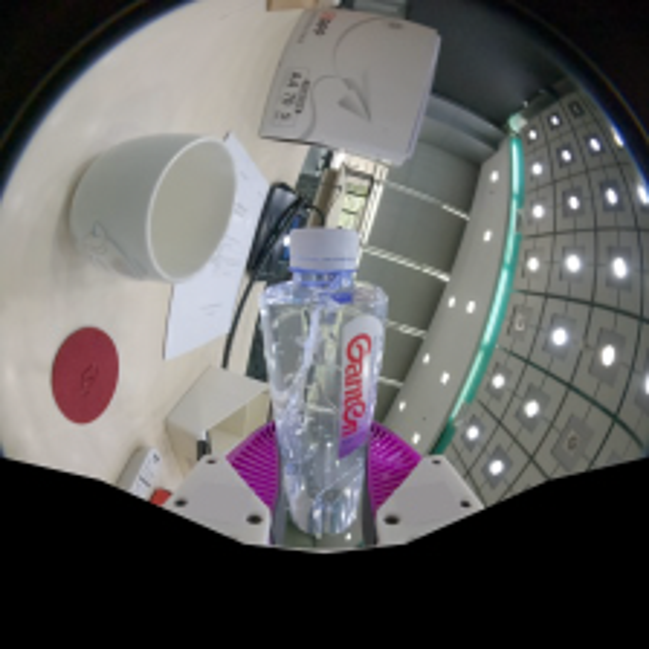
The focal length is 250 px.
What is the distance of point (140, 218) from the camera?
76 millimetres

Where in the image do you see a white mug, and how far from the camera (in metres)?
(152,204), 0.075 metres

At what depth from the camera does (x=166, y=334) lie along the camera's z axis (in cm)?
26.1

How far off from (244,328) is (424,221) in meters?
5.00

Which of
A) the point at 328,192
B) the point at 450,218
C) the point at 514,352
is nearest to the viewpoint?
the point at 328,192

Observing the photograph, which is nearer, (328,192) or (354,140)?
(354,140)

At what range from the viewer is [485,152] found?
323.7cm

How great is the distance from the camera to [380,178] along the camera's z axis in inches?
170.00

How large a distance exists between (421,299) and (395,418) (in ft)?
9.22

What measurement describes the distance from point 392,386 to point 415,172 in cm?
492.1

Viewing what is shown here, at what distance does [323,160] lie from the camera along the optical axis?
160.49 inches

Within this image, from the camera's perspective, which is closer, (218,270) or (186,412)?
(186,412)

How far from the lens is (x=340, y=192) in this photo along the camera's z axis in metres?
1.64

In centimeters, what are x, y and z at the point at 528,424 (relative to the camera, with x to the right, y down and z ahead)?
(194.3, 97.2, 165.5)

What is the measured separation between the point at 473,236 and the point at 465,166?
67.01 inches

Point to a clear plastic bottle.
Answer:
(320, 392)

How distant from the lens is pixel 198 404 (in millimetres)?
336

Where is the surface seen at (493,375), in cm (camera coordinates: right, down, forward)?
(209.9, 65.1, 260.5)

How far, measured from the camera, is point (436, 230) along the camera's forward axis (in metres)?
4.60
